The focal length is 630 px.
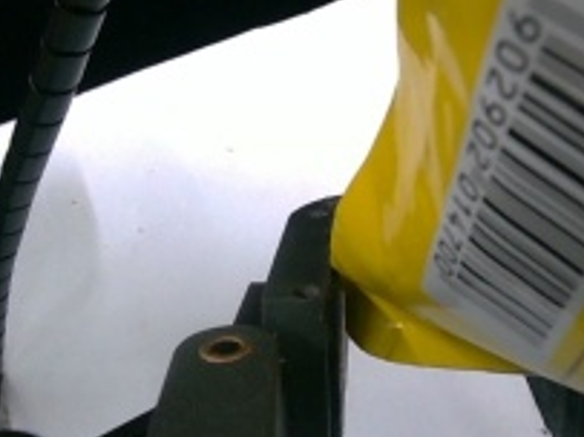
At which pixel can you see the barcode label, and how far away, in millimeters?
[579,145], 44 millimeters

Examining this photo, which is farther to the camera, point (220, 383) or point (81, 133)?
point (81, 133)

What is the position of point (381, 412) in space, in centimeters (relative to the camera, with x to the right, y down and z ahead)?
(3.0, 6.5, 20.9)

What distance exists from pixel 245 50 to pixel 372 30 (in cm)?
7.8

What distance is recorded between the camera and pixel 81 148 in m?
0.35

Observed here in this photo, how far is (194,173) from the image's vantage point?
31.8cm

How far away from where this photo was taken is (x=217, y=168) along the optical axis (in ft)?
1.04

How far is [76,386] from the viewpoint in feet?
0.81

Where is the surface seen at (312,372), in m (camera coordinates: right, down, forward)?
(0.003, 0.020, 0.081)

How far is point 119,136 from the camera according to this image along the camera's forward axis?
13.93 inches

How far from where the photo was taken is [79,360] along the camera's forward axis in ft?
0.83

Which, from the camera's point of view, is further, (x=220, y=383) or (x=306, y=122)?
(x=306, y=122)

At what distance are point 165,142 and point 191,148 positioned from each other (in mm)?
17

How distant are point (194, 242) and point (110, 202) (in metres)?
0.06

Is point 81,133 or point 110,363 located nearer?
point 110,363

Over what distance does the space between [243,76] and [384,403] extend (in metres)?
0.22

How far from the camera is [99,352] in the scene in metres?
0.26

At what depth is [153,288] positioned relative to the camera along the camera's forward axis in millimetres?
271
